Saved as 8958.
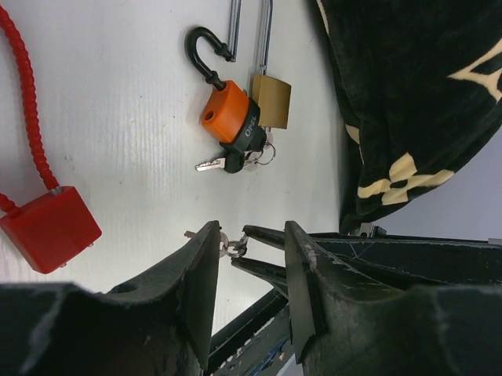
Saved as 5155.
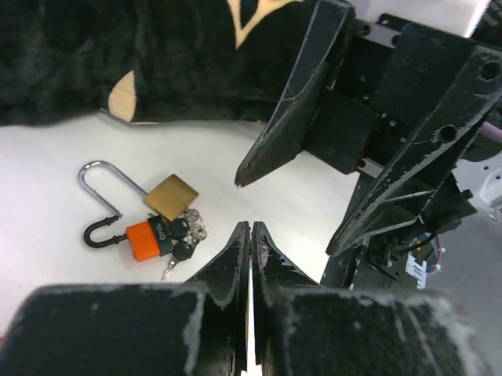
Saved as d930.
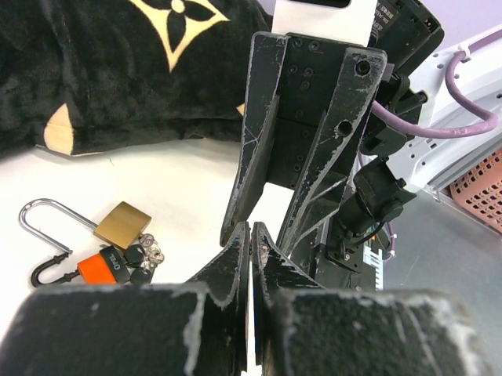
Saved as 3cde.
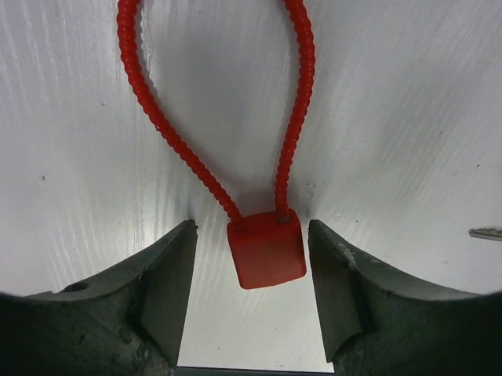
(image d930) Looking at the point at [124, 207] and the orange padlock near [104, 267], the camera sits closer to the orange padlock near [104, 267].
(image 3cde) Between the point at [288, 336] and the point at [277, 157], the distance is 6.0 inches.
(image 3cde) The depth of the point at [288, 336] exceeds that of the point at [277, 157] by 3.6 inches.
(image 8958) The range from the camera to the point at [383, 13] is 11.8 inches.
